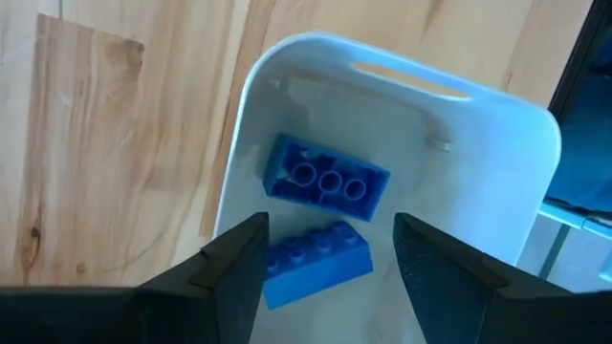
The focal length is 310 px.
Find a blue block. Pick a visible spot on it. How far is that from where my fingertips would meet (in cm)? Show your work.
Where the fingertips would meet: at (336, 228), depth: about 11.0 cm
Blue block: at (316, 177), depth: about 16.7 cm
Forward = object depth - fingertip depth = 16.7 - 11.0 = 5.7 cm
Right of the fingertips: about -0.6 cm
Down from the fingertips: about -1.8 cm
Distance = sqrt(forward^2 + right^2 + down^2) = sqrt(5.7^2 + (-0.6)^2 + (-1.8)^2) = 6.0 cm
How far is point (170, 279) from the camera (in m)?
0.062
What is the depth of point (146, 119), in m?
0.171
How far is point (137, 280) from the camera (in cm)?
19.4
